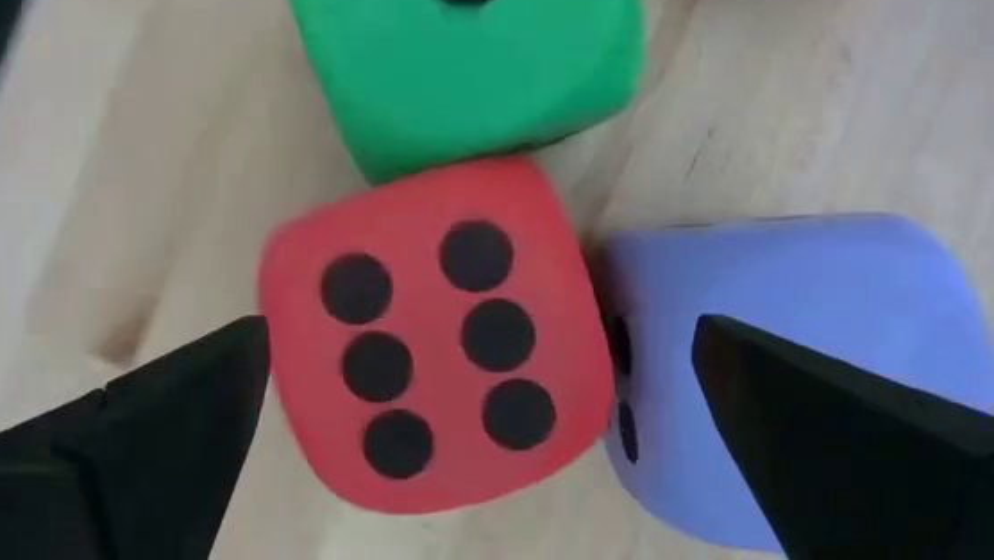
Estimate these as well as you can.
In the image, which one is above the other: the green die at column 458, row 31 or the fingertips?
The green die at column 458, row 31.
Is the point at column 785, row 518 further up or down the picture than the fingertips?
Down.
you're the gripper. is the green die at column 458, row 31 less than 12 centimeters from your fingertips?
Yes.
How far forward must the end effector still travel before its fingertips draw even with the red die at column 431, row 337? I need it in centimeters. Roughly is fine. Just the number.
2
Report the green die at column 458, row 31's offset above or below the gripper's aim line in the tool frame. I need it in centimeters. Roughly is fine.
up: 5
